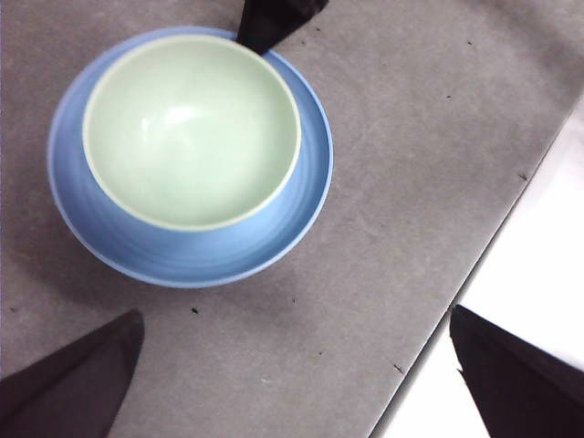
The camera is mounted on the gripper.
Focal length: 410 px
[request] Toward which side of the picture must the bowl at (x=192, y=132) be pushed to come into line with the gripper?
[reply] right
[request] Answer down or up: on screen, which way is the bowl at (x=192, y=132) from the plate at (x=196, y=251)?
[reply] up
[request] Would advancing the gripper 9.8cm along its pointing direction carry the fingertips beyond the point level with the plate at (x=196, y=251)?
[reply] no
[request] Quick check: if the gripper pushes 14cm straight ahead, do the fingertips stop short of the bowl at (x=192, y=132)?
[reply] yes
